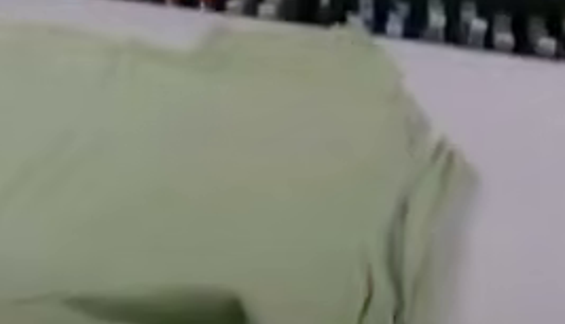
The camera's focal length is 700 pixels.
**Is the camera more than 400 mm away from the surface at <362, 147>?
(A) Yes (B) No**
(A) Yes

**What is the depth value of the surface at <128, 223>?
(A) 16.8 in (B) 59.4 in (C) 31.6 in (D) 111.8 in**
(A) 16.8 in

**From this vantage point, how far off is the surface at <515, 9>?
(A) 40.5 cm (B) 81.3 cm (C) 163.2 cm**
(C) 163.2 cm

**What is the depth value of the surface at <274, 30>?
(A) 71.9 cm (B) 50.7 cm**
(A) 71.9 cm

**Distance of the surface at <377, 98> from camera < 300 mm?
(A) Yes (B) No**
(B) No

